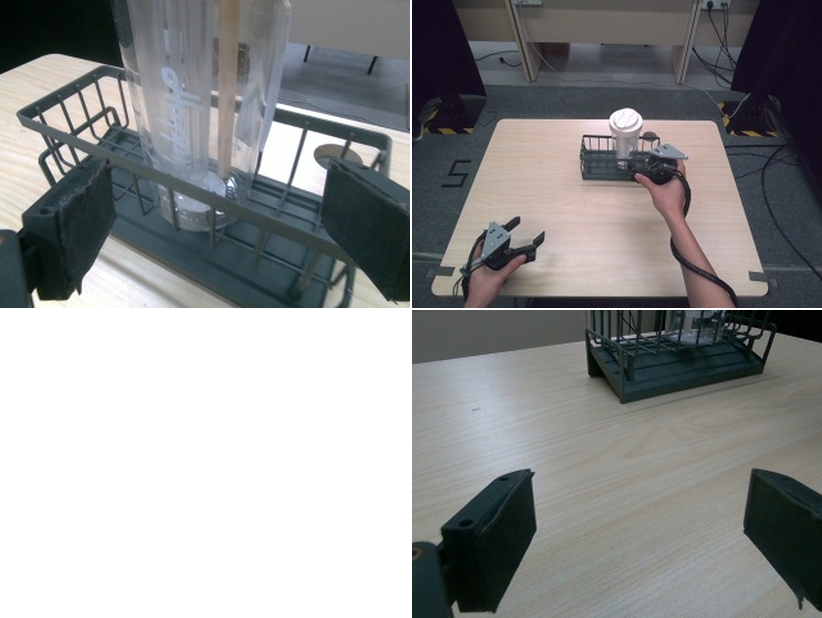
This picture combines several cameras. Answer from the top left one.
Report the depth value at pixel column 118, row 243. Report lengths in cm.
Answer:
22.9 centimetres
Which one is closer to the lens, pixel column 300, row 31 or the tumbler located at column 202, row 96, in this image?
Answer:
the tumbler located at column 202, row 96
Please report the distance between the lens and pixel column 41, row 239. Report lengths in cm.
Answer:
6.2 centimetres
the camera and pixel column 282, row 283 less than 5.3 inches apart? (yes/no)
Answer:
no
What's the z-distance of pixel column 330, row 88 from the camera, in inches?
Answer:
67.4 inches
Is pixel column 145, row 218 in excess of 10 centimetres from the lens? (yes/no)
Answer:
yes
